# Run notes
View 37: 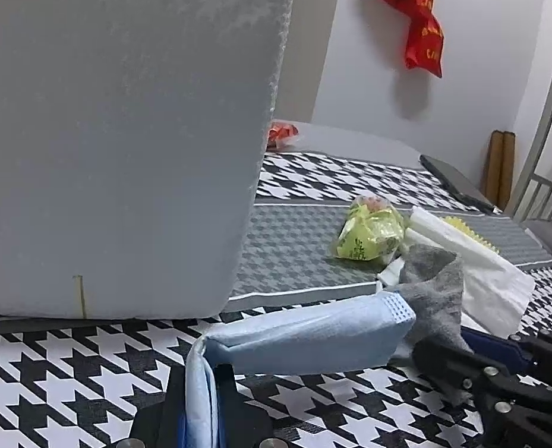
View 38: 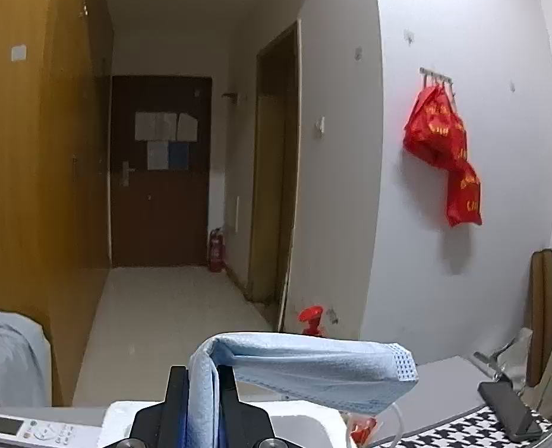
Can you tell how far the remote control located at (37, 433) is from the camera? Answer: about 0.321 meters
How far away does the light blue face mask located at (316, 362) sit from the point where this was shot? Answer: about 0.109 meters
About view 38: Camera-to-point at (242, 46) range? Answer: about 3.184 meters
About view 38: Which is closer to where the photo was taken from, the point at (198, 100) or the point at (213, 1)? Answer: the point at (213, 1)
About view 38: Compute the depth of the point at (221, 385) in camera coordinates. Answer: about 0.094 meters
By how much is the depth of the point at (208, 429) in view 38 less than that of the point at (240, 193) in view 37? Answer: 0.058 meters
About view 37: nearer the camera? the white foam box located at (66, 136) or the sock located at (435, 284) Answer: the white foam box
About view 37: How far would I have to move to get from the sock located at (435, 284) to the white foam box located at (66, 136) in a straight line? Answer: about 0.182 meters
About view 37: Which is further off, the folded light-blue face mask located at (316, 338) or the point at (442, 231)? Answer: the point at (442, 231)
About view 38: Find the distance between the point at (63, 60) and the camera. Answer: about 1.315 meters
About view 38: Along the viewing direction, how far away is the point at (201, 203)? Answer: about 3.820 meters
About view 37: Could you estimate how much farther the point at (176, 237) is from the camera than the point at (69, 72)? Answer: about 0.044 meters
